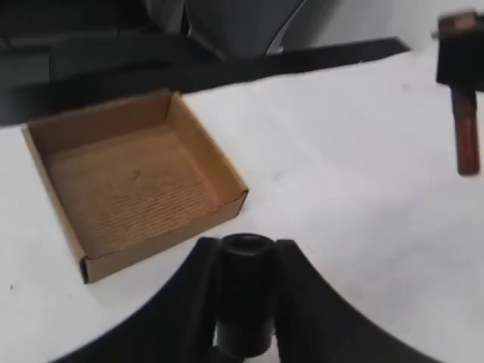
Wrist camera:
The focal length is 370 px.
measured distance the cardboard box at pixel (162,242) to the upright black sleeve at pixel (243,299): 9 inches.
